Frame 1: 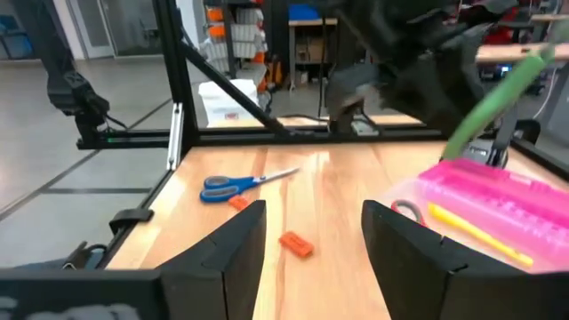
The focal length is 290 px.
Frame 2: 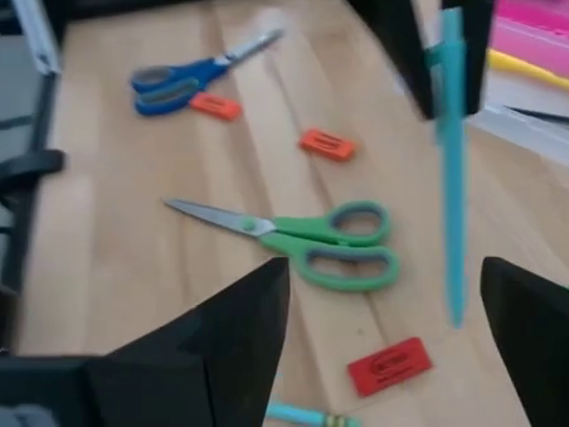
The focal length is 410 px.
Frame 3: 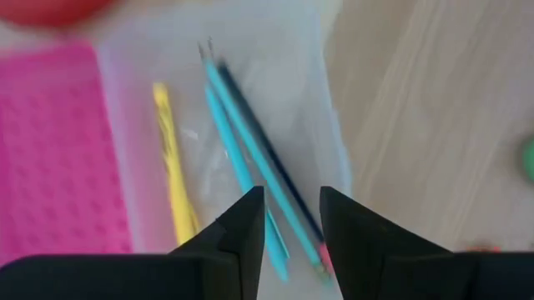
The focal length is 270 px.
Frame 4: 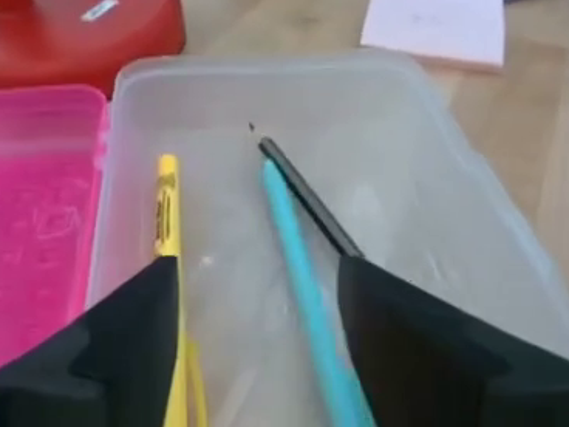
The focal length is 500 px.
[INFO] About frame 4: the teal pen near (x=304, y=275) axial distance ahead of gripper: 57 millimetres.
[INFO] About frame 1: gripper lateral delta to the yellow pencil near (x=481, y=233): Right by 245 millimetres.
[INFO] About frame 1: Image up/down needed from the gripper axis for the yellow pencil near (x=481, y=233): Down.
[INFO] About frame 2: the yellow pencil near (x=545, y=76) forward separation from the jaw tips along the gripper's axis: 330 millimetres.
